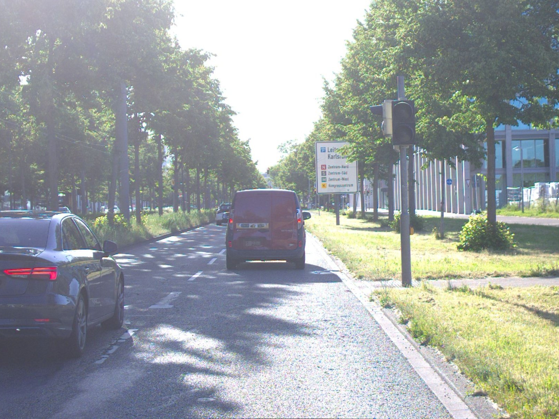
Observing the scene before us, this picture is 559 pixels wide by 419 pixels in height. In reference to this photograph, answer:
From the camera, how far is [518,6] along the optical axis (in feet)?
99.2

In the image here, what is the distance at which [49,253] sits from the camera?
1052 cm

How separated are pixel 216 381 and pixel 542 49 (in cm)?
2286

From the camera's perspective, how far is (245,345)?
508 inches

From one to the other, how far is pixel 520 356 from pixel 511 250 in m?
22.4

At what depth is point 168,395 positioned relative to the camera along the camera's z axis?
381 inches

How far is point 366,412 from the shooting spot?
8.77 m

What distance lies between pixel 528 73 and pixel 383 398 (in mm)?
22506

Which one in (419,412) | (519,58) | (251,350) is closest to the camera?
(419,412)

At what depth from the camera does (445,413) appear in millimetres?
8728

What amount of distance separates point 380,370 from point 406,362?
513 millimetres

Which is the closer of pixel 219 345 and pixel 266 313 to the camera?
pixel 219 345

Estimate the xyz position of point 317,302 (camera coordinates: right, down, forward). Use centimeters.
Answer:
(59, 143, 1867)

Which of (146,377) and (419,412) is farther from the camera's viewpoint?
(146,377)

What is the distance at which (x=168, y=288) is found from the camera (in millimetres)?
21789

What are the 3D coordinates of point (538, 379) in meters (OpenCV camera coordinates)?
(2.02, 1.32, 9.35)

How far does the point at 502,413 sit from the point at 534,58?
78.3 ft

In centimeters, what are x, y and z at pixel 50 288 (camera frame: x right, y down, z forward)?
(-196, 67, 1022)

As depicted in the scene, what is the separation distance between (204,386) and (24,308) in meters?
1.63

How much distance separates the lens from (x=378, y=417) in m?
8.63

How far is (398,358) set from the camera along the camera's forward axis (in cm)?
1174

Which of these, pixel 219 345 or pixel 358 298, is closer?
pixel 219 345

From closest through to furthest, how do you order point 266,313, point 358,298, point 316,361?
1. point 316,361
2. point 266,313
3. point 358,298
